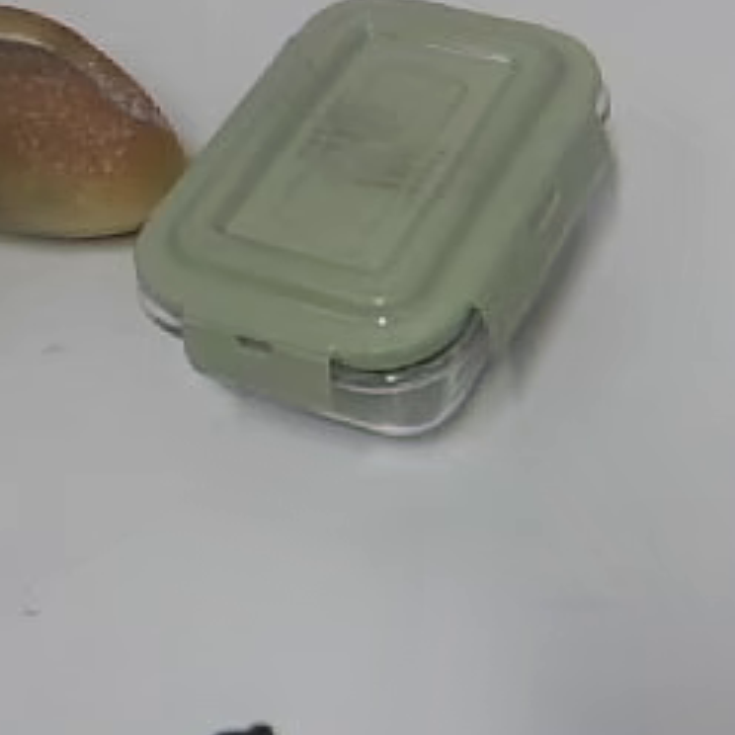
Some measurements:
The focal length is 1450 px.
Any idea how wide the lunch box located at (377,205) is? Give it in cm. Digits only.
11.0

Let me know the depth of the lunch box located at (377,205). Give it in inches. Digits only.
16.1

